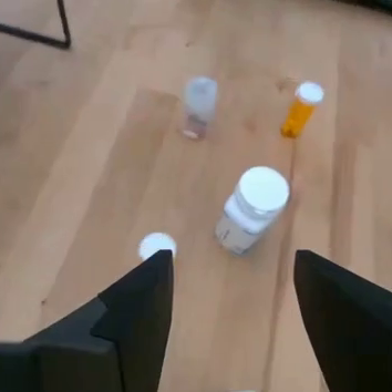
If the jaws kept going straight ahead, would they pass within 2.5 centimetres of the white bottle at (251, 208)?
No.
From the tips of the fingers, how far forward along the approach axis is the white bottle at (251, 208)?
The forward distance from the fingertips along the tool axis to the white bottle at (251, 208) is 15.5 centimetres.
